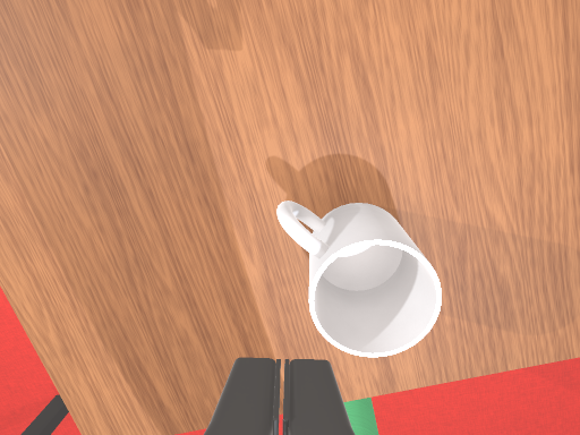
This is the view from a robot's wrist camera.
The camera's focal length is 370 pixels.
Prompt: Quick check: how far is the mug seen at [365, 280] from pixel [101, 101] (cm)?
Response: 24.2 cm.

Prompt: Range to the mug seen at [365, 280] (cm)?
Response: 29.2 cm.

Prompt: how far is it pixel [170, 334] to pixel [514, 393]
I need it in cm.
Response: 145.6 cm.

